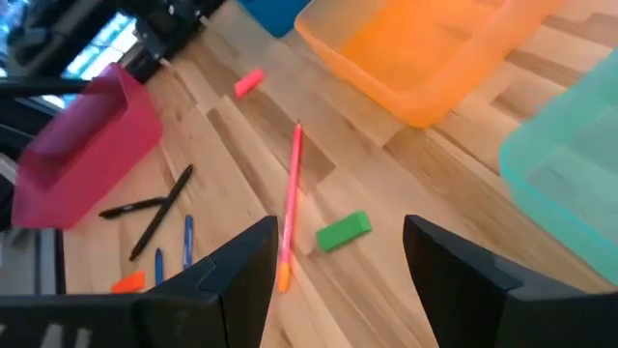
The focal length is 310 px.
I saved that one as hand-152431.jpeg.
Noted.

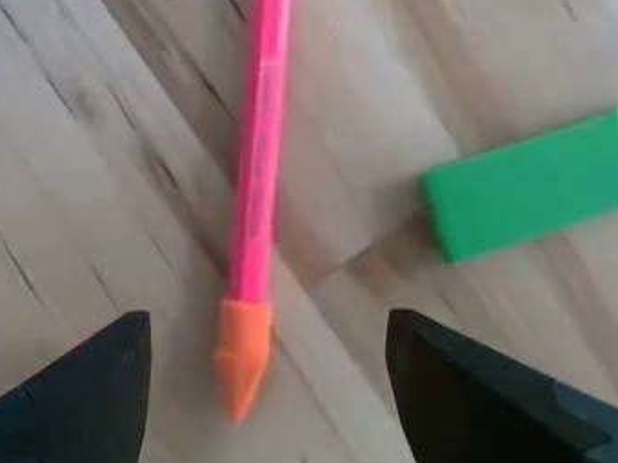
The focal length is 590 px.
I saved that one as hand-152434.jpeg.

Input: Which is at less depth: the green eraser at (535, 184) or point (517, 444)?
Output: point (517, 444)
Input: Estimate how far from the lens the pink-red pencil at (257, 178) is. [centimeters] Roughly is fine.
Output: around 12 cm
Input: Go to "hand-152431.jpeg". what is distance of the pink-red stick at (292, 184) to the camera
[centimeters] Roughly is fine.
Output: around 33 cm
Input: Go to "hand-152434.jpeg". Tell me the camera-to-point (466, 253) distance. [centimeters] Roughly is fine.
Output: around 13 cm
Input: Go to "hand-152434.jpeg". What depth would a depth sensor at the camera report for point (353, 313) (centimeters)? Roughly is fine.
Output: around 13 cm
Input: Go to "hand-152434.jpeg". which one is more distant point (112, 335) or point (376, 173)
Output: point (376, 173)
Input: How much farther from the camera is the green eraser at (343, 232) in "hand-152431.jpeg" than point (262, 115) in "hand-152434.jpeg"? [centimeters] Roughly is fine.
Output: 16 cm
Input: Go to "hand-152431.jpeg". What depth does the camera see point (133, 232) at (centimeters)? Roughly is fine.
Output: around 43 cm
